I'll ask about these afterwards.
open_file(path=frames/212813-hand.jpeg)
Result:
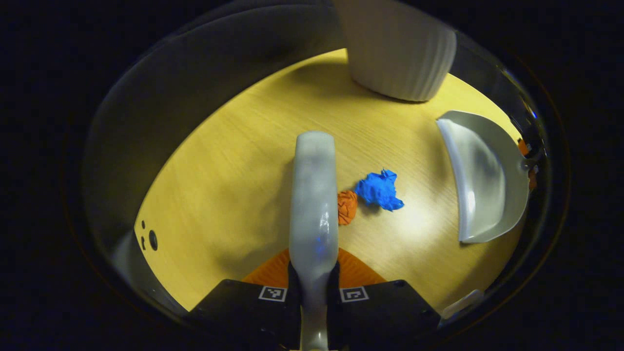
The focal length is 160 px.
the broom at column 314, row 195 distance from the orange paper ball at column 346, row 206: 0.04 meters.
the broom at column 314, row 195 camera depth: 0.12 meters.
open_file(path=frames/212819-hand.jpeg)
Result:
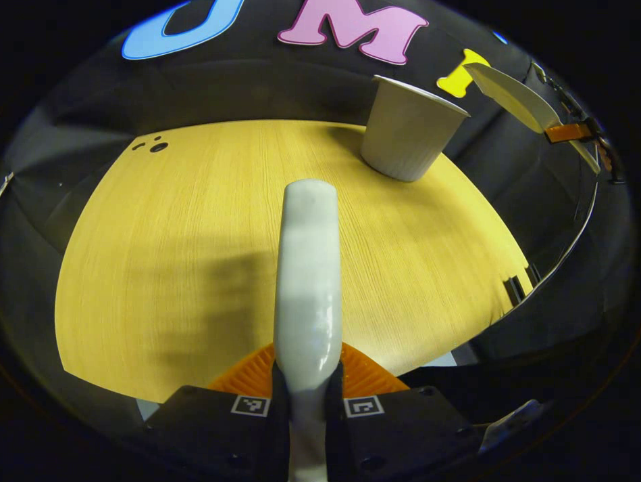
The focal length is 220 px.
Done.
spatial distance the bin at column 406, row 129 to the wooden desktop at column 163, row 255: 0.49 meters.
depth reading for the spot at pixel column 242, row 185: 0.36 meters.
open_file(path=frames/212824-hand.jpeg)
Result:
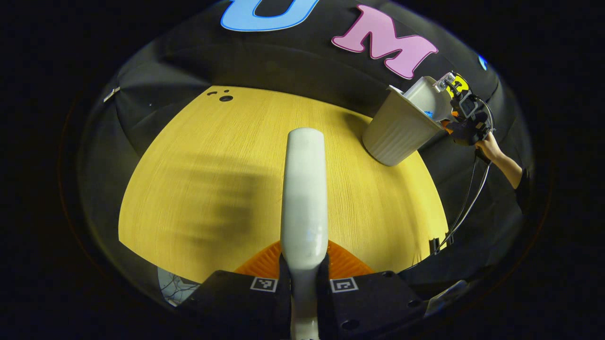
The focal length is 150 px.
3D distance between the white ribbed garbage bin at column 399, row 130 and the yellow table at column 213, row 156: 0.50 meters.
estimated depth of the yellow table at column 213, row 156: 0.32 meters.
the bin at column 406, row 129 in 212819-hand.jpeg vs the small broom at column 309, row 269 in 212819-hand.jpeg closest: The small broom.
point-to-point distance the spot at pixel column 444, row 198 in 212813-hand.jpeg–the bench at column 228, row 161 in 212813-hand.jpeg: 0.30 meters.
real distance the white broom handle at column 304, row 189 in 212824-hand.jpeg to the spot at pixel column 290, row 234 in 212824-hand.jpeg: 0.04 meters.
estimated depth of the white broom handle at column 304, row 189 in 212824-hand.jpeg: 0.12 meters.
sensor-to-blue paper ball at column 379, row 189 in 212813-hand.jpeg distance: 0.14 meters.
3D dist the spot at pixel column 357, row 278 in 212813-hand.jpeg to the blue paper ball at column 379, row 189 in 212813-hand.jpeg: 0.09 meters.
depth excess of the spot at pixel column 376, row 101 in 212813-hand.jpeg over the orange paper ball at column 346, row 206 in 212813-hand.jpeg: 0.07 meters.
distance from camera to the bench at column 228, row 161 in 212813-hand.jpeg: 0.20 meters.
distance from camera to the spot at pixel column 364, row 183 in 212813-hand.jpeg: 0.14 meters.
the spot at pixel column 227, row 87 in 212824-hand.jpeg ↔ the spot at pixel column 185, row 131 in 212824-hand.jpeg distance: 0.37 meters.
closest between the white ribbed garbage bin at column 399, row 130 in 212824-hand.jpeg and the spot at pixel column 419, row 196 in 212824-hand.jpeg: The white ribbed garbage bin at column 399, row 130 in 212824-hand.jpeg.
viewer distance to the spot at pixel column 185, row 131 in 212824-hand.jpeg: 0.34 meters.
